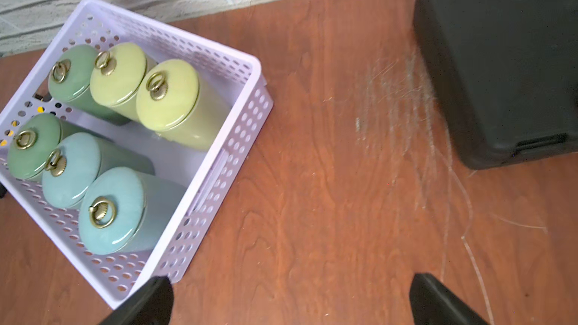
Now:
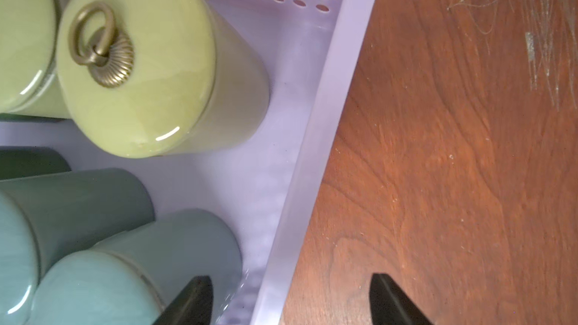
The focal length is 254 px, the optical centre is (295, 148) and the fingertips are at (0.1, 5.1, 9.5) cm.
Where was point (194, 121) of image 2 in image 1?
[182, 118]
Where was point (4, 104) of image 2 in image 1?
[110, 102]
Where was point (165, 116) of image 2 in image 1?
[172, 116]
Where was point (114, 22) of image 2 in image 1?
[164, 79]
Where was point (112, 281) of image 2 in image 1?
[129, 178]
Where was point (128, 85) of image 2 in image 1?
[162, 101]
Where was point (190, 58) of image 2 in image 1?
[187, 96]
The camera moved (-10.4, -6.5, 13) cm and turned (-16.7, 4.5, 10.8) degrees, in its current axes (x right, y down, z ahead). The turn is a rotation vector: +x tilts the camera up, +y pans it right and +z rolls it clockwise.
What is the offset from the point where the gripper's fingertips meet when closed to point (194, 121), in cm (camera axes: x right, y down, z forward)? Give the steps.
Same point in image 1: (182, 118)
Lens distortion: small
Corrected for the turn = (182, 118) rotated by (16.7, -4.5, -10.8) degrees = (137, 63)
Parallax in y = 63 - 121 = -58 px
Pixels from centre = 63 - 148 = -85 px
Depth = (focal length × move down - pixels from centre × move ahead) / parallax = (254 × (-6.5) - (-85) × 13) / (-58) = (-1651 - (-1105)) / (-58) = -546 / (-58) = 9.4 cm
Right of the camera = (x - centre x) × depth / focal length = (194 - 295) × 9.4 / 254 = -3.7 cm
Down from the camera = (y - centre y) × depth / focal length = (121 - 148) × 9.4 / 254 = -1.0 cm
Offset = (right, down, depth) - fingertips = (-3.7, -1.0, 9.4) - (0.1, 5.1, 9.5) = (-3.8, -6.1, -0.1) cm
Between the fingers? no
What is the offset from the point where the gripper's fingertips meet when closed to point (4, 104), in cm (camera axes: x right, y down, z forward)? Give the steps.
Same point in image 1: (110, 102)
Lens distortion: small, but non-square pixels can throw off triangulation
Depth ≈ 12.1 cm
Right of the camera ≈ -13.9 cm
Down from the camera ≈ -1.9 cm
Offset = (right, down, depth) - fingertips = (-13.9, -1.9, 12.1) - (0.1, 5.1, 9.5) = (-14.0, -7.0, 2.6) cm
Between the fingers? no
